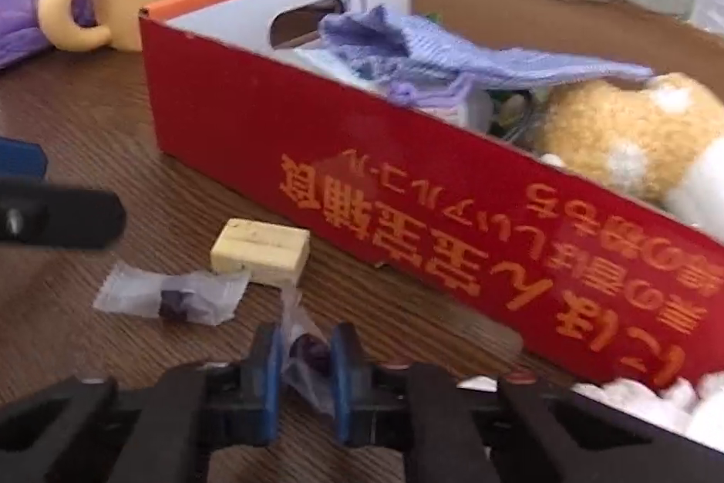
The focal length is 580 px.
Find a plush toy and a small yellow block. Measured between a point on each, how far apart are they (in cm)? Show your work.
Plush toy: pixel (668, 145), depth ≈ 20.4 cm
Small yellow block: pixel (274, 253), depth ≈ 20.2 cm
Offset across the image ≈ 16.8 cm
Depth offset = 20.4 - 20.2 = 0.2 cm
Distance = sqrt(offset across the image^2 + depth offset^2) = sqrt(16.8^2 + 0.2^2) = 16.8 cm
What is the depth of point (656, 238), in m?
0.126
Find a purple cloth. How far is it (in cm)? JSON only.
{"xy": [402, 51], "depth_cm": 20.1}
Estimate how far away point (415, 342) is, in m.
0.183
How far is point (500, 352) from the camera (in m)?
0.178
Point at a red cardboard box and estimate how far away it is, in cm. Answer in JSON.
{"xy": [604, 285], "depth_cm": 14.3}
